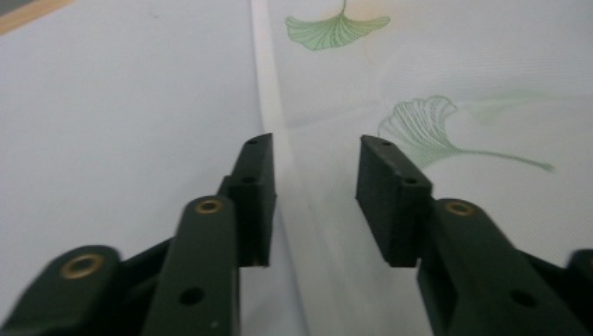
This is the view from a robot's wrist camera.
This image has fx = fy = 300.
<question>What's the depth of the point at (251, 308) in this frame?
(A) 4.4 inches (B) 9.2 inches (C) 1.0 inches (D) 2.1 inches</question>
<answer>A</answer>
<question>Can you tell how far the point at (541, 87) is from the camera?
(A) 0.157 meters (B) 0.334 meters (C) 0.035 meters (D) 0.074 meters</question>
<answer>A</answer>
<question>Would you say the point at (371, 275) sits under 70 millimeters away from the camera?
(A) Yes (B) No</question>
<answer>B</answer>
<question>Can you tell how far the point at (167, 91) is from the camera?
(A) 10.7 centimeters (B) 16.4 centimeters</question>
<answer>B</answer>
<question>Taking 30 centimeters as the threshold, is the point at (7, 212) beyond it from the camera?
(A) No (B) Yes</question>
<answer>A</answer>
